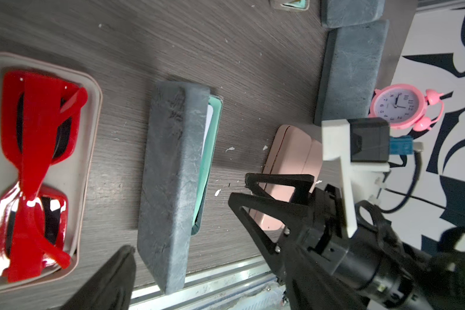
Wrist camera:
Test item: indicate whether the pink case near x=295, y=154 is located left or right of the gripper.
right

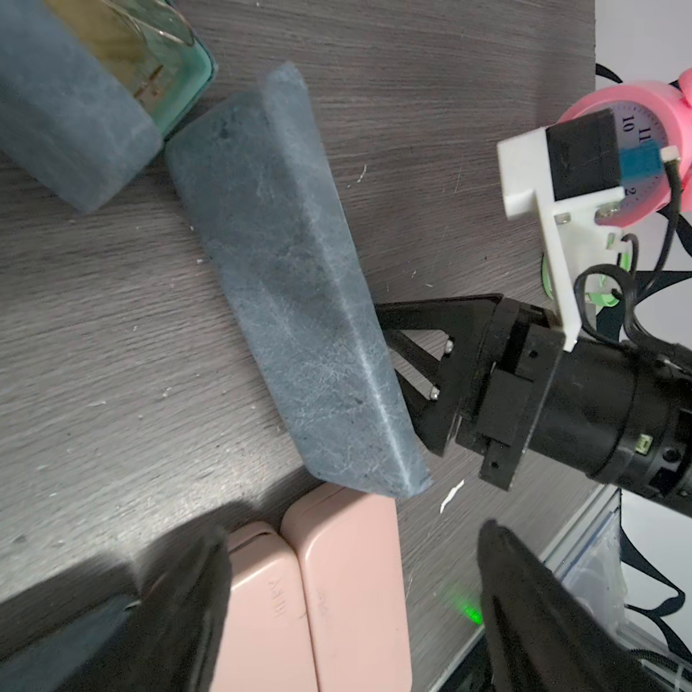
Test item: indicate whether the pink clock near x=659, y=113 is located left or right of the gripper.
right

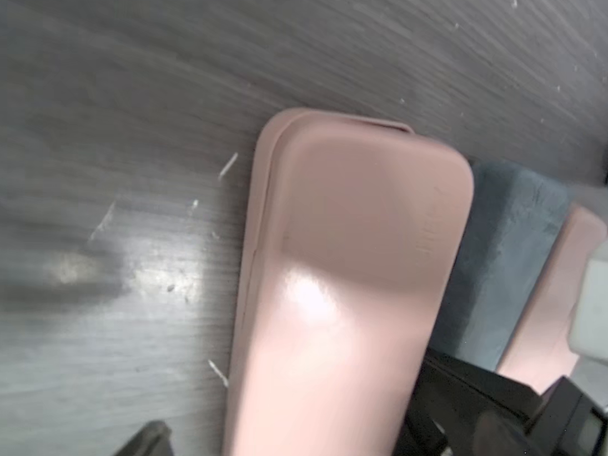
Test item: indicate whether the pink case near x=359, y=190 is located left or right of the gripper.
right

